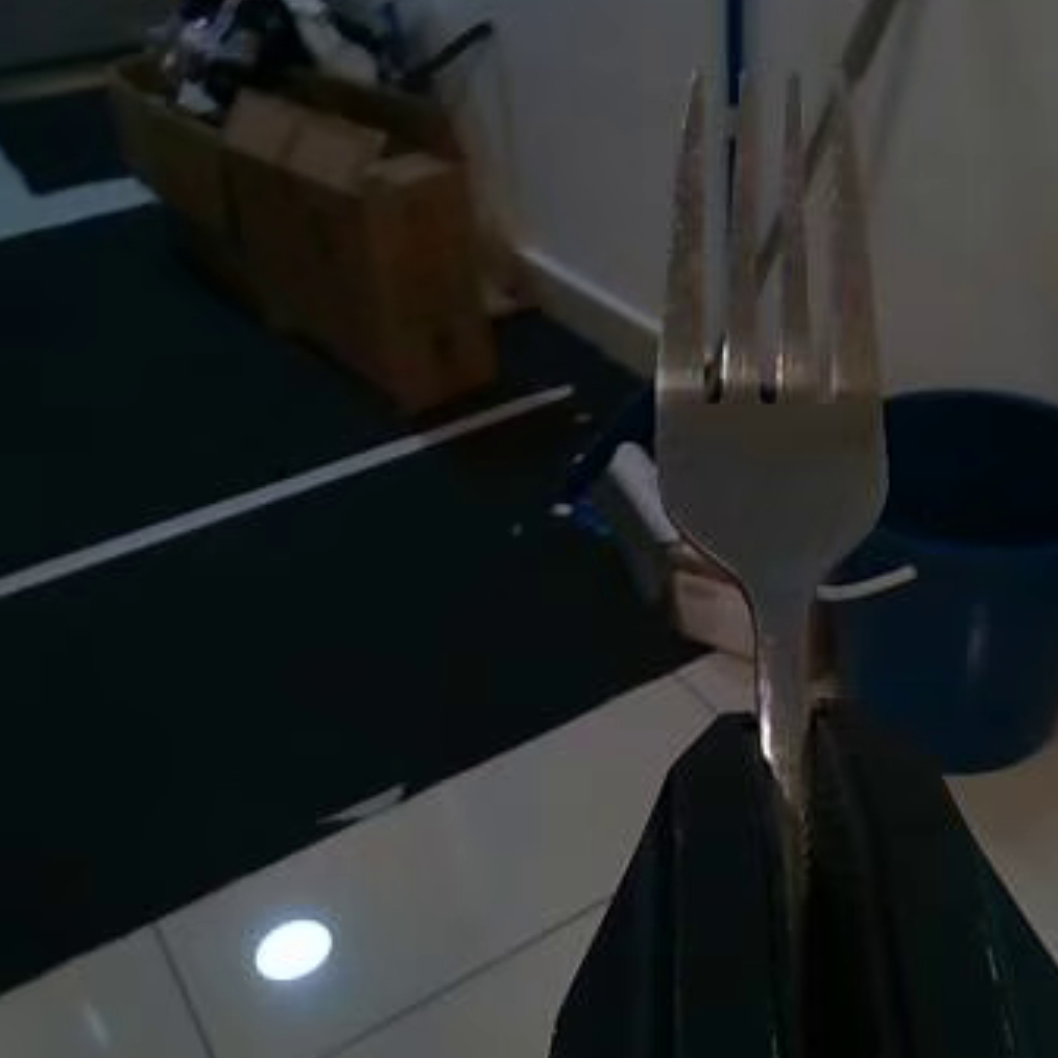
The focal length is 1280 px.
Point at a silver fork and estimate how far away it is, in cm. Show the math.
Pixel: (771, 455)
Edges: (662, 494), (884, 494)
Size in the image = 884 - 662 = 222 px
Physical size ~ 2.2 cm
Distance = focal length * physical size / size in the image = 1280 * 2.2 / 222 = 12.7 cm
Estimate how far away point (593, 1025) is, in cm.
7.6
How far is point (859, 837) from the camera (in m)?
0.08
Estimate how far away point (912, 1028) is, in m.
0.07
